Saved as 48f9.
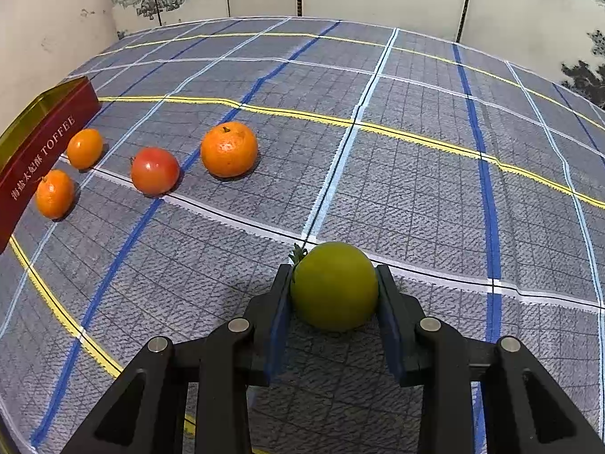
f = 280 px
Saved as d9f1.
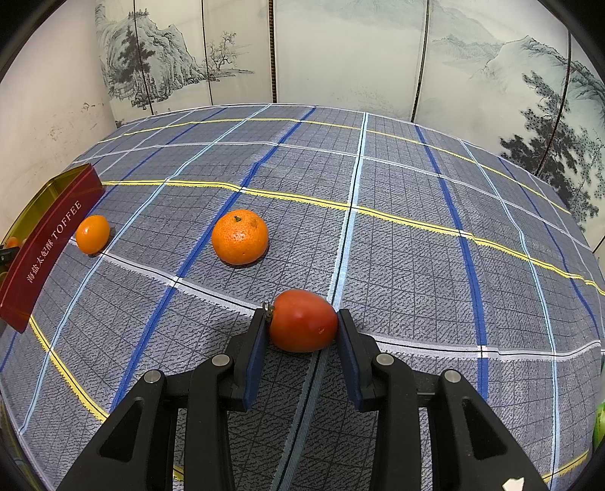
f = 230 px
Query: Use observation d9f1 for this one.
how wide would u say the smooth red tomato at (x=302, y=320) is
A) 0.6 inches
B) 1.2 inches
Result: B
